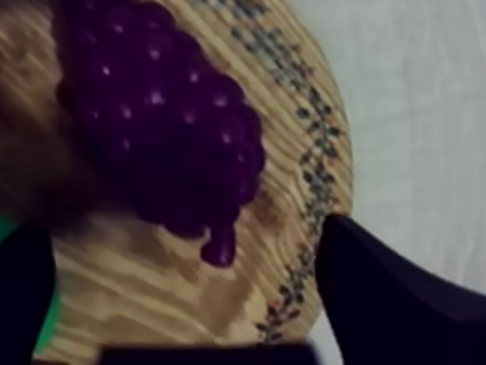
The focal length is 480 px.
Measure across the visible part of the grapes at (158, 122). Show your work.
Physical size: about 11.9 cm
Opposite edges: (55, 13), (239, 209)
Size in pixels = sqrt((239 - 55)^2 + (209 - 13)^2) = 269 px
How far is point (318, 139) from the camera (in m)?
0.24
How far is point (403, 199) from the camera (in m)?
0.28
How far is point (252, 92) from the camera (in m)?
0.23
